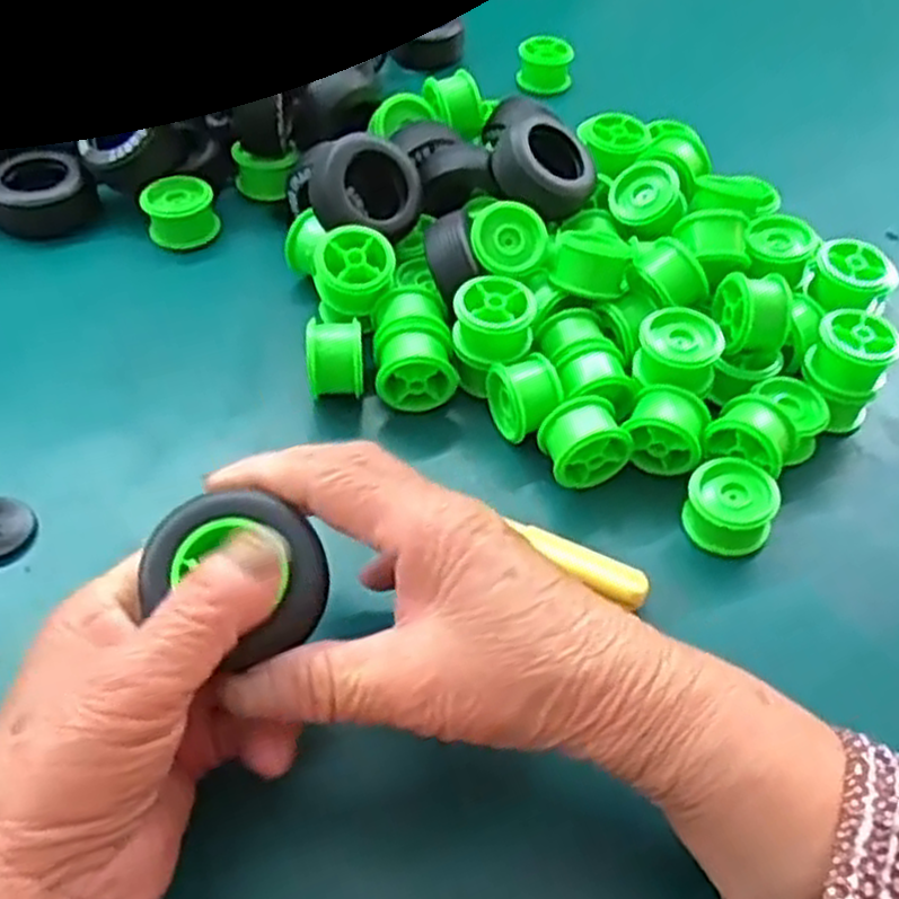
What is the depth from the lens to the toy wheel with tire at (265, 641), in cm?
24.8
